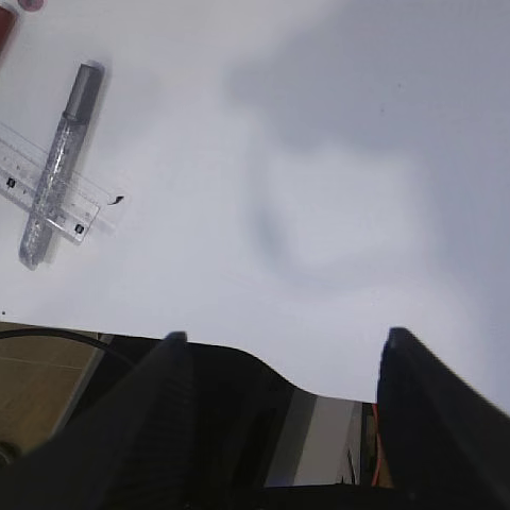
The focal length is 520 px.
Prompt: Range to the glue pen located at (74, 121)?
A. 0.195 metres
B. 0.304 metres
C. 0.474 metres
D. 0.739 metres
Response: B

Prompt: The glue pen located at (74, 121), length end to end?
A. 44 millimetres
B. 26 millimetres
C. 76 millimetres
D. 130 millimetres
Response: D

